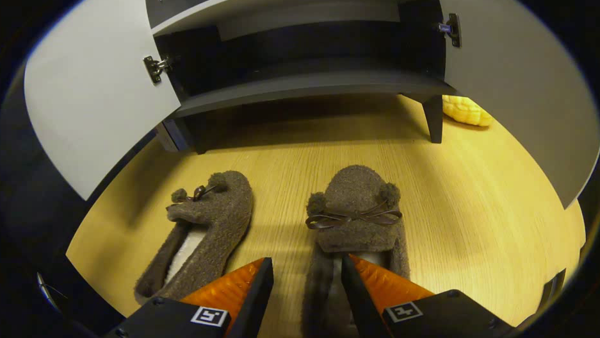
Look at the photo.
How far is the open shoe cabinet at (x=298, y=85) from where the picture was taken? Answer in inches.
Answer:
10.9 inches.
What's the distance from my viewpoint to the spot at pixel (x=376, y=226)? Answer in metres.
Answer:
The spot at pixel (x=376, y=226) sits about 0.152 metres away.
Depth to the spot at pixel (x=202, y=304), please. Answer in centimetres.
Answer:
I'd say 7.3 centimetres.
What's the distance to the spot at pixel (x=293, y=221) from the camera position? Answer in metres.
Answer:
Close to 0.242 metres.
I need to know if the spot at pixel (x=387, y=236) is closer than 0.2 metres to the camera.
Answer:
yes
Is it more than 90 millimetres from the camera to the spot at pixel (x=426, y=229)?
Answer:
yes
